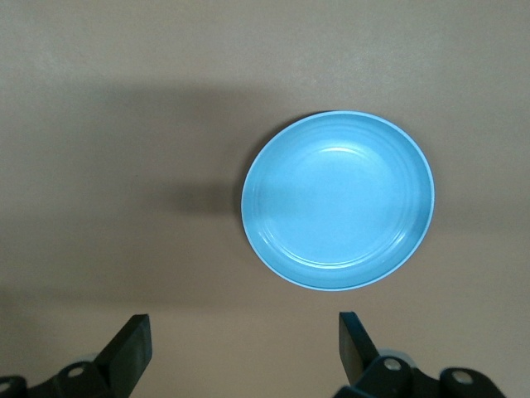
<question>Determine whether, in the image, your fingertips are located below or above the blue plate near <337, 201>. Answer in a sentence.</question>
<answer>In the image, the fingertips are below the blue plate near <337, 201>.</answer>
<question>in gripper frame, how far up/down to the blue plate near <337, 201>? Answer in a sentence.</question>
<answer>You'd move 37 millimetres up.</answer>
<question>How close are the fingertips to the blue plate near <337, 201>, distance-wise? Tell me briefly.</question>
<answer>roughly 212 millimetres</answer>
